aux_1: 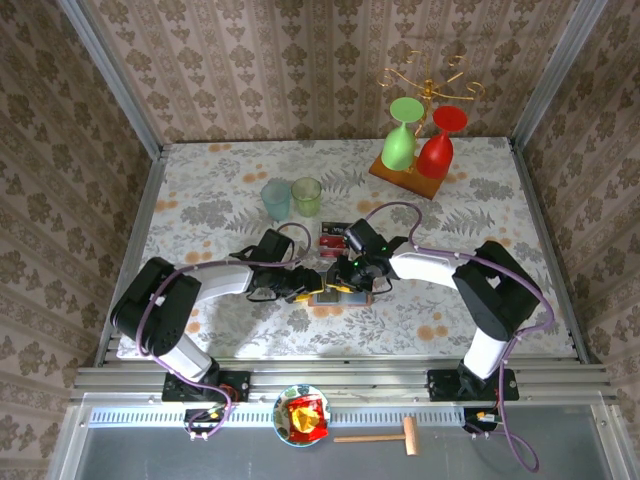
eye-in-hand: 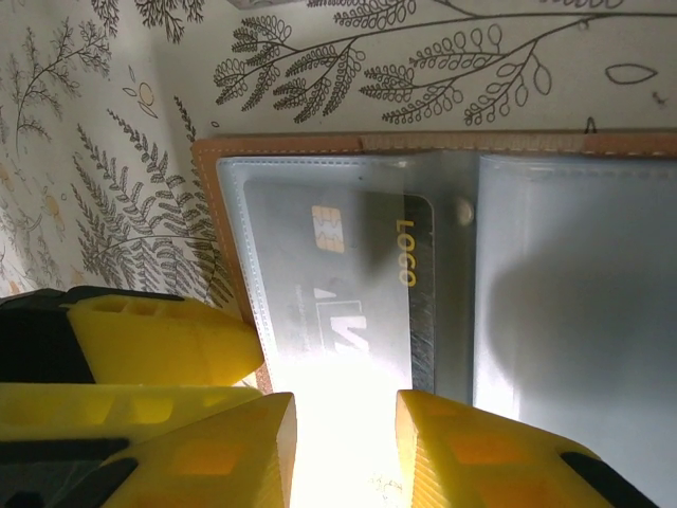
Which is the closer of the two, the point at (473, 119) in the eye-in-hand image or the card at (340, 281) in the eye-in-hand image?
The point at (473, 119) in the eye-in-hand image

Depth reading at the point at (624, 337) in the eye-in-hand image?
Approx. 72 millimeters

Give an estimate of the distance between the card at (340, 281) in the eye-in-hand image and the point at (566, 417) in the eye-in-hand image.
Approx. 57 millimeters

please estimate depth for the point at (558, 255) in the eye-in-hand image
Approx. 73 millimeters

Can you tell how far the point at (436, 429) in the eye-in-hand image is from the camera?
Approx. 71 millimeters

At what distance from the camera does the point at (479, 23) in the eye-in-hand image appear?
Approx. 73 millimeters

